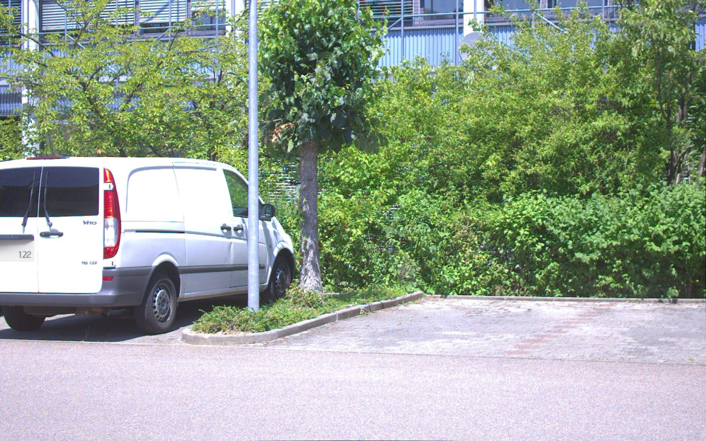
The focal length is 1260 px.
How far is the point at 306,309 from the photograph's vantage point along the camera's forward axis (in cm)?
1396

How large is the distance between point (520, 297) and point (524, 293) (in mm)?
395

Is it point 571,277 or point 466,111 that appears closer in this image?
point 571,277

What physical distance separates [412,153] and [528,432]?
1078 cm

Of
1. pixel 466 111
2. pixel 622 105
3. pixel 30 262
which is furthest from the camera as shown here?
pixel 466 111

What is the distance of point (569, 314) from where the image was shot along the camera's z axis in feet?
48.1

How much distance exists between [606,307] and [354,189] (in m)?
5.36

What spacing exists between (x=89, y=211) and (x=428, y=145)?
7386mm

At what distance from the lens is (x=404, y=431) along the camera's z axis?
8.17 m

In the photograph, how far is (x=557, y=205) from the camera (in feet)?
54.0

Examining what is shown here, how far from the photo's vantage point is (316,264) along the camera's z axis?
14.5 metres

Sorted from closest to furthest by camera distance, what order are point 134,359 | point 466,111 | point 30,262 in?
1. point 134,359
2. point 30,262
3. point 466,111

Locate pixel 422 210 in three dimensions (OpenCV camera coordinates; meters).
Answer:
(1.00, -0.07, 17.51)

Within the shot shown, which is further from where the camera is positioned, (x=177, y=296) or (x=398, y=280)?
(x=398, y=280)

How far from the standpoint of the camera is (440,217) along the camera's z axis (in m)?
17.4

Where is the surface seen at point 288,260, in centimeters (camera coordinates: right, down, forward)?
(-80, 58, 1627)

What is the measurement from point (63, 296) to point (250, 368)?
2.69 m

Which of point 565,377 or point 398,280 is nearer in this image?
point 565,377

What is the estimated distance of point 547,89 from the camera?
56.6 feet

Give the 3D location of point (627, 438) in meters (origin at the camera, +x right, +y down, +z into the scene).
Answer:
(1.72, 1.38, 7.84)

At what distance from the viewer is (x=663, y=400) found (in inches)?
358

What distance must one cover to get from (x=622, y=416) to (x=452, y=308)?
7158 mm

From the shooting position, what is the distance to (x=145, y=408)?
359 inches
